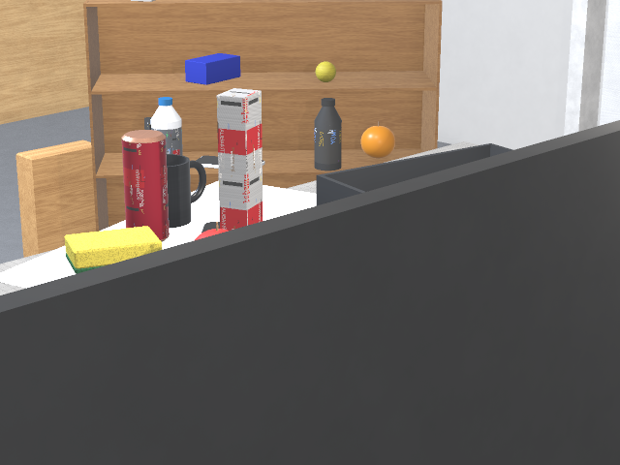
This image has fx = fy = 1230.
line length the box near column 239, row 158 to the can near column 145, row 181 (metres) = 0.14
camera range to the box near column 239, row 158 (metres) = 1.41
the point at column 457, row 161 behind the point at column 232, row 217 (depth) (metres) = 0.33
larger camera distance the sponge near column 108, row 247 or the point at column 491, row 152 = point at column 491, row 152
